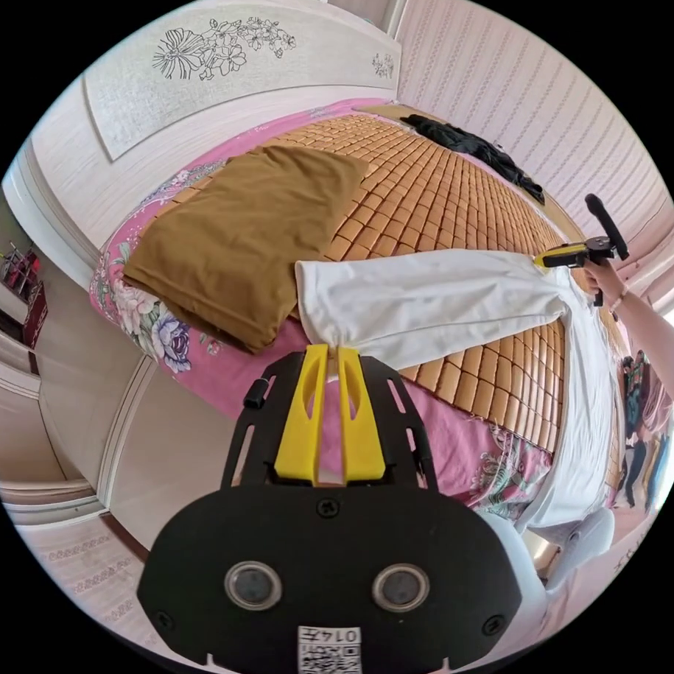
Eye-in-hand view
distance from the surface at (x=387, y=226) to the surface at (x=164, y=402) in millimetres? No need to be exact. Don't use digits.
one thousand one hundred thirty-six millimetres

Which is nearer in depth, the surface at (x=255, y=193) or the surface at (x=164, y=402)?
the surface at (x=255, y=193)

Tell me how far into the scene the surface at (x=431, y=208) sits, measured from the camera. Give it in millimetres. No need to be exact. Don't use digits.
three hundred eighty-two millimetres

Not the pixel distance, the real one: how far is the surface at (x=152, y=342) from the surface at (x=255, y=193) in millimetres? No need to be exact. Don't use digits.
two hundred eighty-eight millimetres

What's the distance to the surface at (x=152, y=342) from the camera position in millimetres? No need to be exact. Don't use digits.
two hundred thirty-four millimetres

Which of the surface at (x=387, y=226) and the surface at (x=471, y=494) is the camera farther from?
the surface at (x=387, y=226)

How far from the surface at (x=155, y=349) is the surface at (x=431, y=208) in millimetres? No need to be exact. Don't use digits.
five hundred eighty-two millimetres

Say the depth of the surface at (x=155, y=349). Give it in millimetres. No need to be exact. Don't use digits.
two hundred thirty-six millimetres

